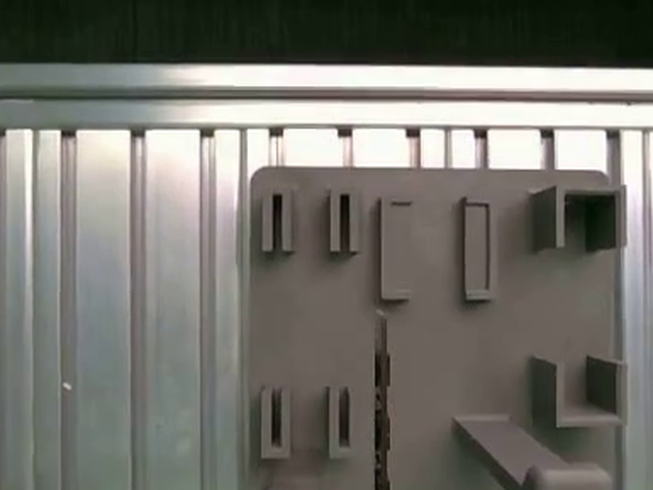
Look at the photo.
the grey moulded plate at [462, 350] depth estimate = 38 centimeters
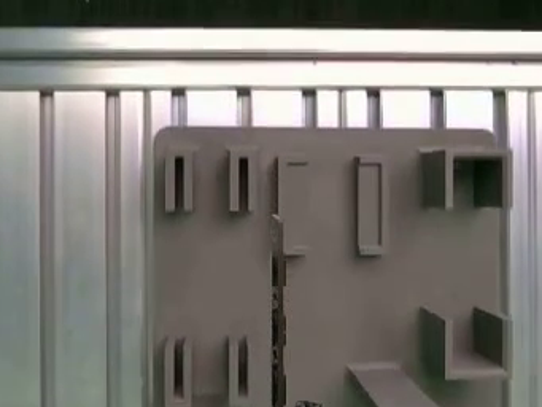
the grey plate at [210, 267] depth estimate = 37 centimeters
